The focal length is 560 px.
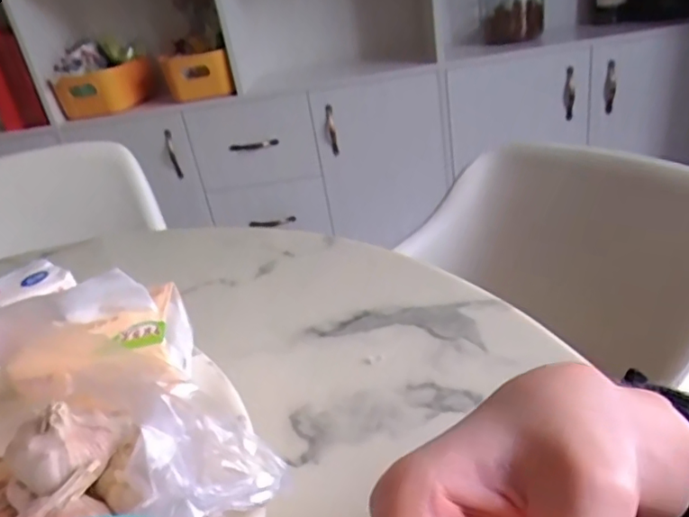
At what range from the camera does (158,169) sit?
1672 mm

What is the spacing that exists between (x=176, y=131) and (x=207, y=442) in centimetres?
140.8

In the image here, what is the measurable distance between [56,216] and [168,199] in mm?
555

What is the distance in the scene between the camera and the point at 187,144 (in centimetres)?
163.0

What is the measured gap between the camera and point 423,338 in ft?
1.81

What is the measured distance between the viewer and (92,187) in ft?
3.83

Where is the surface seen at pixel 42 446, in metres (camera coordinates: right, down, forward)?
(-0.183, 0.114, 0.340)

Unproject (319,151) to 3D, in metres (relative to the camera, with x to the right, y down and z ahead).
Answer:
(-0.073, -0.310, 1.624)

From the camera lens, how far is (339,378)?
0.51m

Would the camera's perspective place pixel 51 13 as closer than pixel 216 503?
No

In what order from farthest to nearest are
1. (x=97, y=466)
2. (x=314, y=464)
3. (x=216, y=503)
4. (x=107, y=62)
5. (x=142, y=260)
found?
1. (x=107, y=62)
2. (x=142, y=260)
3. (x=314, y=464)
4. (x=97, y=466)
5. (x=216, y=503)

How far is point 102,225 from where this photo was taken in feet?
3.88

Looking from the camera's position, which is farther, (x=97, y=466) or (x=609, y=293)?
(x=609, y=293)

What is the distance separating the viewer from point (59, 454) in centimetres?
34.1

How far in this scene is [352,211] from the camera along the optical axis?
1.74 metres

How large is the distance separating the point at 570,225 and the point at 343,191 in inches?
29.99

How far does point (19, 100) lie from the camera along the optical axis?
1.56 meters

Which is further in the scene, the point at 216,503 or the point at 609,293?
the point at 609,293

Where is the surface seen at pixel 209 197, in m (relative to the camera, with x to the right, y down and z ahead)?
(-0.413, -0.186, 1.712)

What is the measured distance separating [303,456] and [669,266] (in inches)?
41.44

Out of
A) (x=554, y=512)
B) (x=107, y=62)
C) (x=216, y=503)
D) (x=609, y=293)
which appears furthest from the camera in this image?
(x=107, y=62)

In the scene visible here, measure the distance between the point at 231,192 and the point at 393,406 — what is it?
1.33 meters

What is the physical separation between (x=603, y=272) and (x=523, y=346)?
77.1cm
